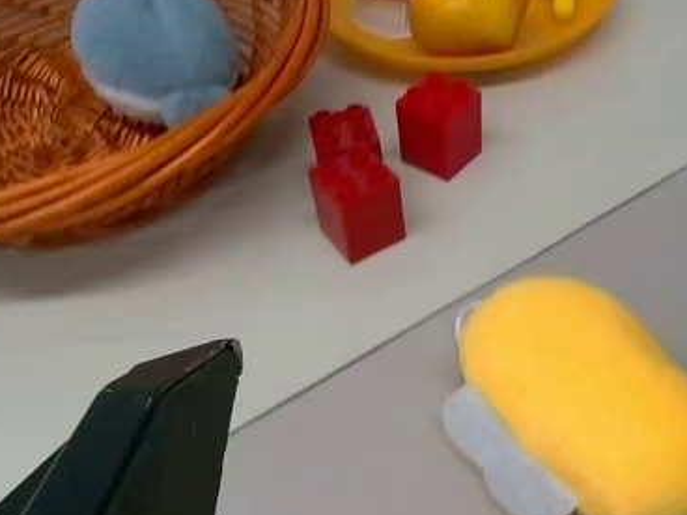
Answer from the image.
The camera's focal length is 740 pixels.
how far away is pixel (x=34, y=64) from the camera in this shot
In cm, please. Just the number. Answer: 46.3
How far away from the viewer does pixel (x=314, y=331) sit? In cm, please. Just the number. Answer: 31.4
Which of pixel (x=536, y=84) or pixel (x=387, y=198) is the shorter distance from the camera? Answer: pixel (x=387, y=198)
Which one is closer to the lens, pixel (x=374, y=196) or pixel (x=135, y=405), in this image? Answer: pixel (x=135, y=405)
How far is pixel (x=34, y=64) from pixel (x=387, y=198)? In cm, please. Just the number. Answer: 25.8
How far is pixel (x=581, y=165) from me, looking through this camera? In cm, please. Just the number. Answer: 36.8
